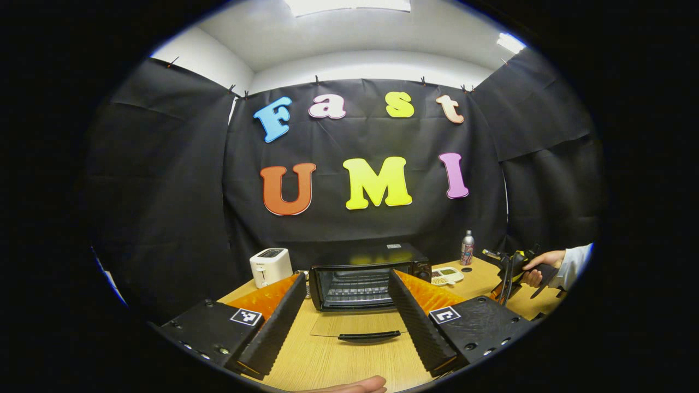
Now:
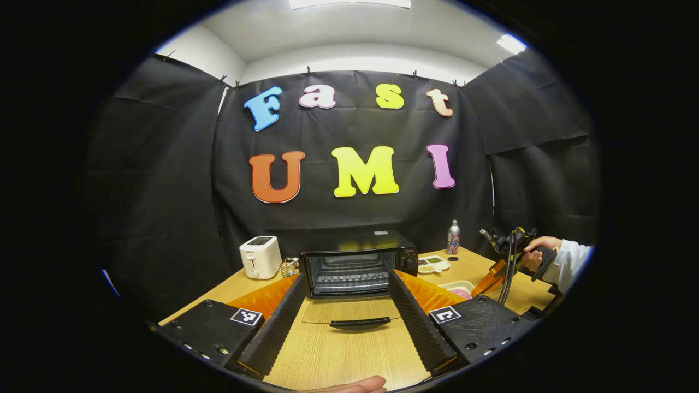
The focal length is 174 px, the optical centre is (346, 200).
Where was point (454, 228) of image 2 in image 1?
[468, 238]
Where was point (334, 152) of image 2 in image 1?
[345, 163]
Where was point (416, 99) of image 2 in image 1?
[426, 107]
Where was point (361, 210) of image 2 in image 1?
[373, 223]
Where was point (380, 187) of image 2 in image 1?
[393, 199]
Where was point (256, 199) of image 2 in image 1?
[268, 211]
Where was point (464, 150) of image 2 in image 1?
[477, 158]
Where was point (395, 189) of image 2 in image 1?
[408, 200]
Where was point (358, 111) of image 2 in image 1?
[368, 121]
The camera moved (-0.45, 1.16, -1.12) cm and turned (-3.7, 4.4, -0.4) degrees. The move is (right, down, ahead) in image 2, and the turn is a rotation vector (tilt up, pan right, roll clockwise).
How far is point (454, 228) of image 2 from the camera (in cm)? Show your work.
Match in image 1: (468, 238)
Lens distortion: too large to triangulate
Depth ≈ 64.9 cm
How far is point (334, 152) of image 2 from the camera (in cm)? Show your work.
Match in image 1: (345, 163)
Lens distortion: too large to triangulate
Depth ≈ 84.4 cm
